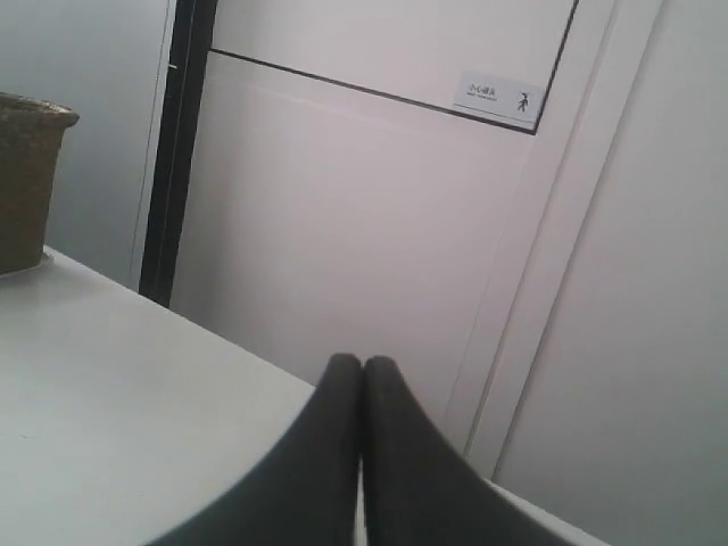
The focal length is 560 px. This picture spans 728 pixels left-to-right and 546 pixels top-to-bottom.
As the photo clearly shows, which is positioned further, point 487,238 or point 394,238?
point 394,238

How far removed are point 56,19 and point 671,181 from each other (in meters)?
1.39

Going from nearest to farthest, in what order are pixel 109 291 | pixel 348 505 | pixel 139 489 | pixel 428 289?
1. pixel 348 505
2. pixel 139 489
3. pixel 109 291
4. pixel 428 289

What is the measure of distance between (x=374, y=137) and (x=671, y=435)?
75.7 cm

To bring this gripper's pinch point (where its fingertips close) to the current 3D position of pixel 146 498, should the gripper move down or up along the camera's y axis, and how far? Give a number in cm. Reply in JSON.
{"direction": "down", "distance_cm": 18.6}

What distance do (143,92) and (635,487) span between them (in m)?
1.27

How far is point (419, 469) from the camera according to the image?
0.07 m

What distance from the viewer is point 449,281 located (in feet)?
3.65

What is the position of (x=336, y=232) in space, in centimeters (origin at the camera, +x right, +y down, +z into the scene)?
(-5.8, -3.5, 122.3)

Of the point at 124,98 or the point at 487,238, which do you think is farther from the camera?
the point at 124,98

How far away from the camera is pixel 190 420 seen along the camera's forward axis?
61.1cm

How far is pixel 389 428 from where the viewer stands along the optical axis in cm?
8.7

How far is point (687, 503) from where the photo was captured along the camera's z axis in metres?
0.94

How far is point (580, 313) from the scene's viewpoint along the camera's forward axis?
3.283 feet

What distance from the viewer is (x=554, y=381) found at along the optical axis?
103.6cm

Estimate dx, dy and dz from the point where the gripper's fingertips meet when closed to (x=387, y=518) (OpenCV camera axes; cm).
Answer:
(0.3, -0.1, -5.5)

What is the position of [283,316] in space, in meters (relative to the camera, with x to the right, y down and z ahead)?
(-0.186, 0.161, 1.326)

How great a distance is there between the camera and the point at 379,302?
1.19 meters

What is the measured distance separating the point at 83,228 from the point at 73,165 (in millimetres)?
159

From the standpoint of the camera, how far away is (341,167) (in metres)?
1.20

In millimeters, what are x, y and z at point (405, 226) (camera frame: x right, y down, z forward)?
(88, -44, 1143)

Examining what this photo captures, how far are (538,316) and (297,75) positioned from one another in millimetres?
705

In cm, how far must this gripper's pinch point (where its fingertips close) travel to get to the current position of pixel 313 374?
122.0

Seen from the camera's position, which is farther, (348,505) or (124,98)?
(124,98)

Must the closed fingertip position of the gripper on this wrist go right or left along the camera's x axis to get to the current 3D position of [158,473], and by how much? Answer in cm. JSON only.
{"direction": "left", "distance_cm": 18.9}

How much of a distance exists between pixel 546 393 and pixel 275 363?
633 mm

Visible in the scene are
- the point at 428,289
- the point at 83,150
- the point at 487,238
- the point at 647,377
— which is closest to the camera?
the point at 647,377
